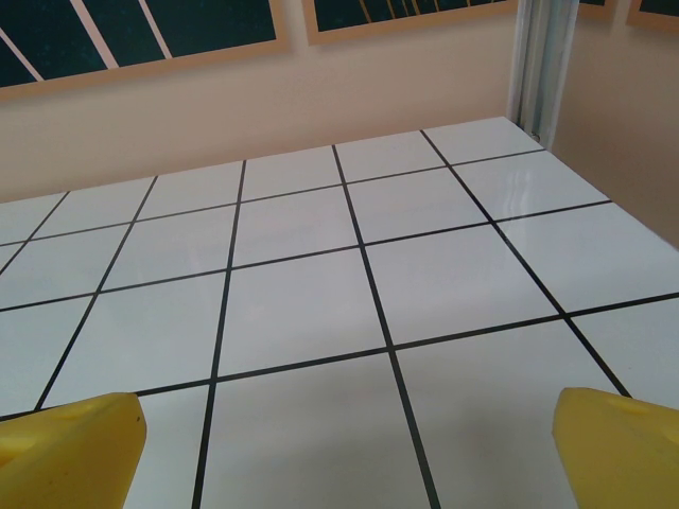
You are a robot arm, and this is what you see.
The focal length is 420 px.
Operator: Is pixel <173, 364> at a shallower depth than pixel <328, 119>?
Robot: Yes.
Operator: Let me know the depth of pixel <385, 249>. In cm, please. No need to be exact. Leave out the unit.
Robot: 30
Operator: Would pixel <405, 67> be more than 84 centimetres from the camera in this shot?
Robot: No.
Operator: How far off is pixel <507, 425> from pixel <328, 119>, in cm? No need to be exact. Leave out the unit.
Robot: 38
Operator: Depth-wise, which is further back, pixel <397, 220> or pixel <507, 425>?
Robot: pixel <397, 220>
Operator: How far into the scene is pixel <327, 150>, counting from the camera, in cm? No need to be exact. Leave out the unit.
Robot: 46
